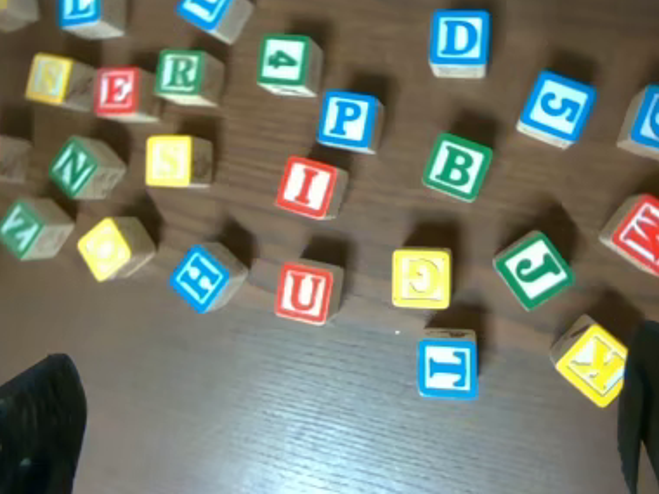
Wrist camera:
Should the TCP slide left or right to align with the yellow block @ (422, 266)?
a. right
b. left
a.
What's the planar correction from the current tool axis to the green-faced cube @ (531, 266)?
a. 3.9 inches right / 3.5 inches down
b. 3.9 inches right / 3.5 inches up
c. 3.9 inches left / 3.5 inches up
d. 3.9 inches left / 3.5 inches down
a.
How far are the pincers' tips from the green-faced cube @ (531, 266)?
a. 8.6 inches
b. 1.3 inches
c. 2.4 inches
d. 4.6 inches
a.
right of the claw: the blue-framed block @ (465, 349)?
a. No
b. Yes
b.
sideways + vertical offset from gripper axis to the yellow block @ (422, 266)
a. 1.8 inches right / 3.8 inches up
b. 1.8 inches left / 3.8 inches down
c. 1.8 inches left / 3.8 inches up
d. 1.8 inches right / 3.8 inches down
d.
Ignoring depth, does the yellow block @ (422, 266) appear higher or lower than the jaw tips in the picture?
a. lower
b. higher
b.
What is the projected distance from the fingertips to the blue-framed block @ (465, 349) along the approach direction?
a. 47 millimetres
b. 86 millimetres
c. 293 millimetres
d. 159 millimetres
d.
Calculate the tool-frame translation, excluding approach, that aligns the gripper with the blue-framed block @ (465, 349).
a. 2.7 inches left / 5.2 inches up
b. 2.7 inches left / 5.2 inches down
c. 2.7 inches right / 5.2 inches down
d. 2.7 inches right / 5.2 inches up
c.
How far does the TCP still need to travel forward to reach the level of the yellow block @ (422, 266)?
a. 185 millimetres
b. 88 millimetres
a.
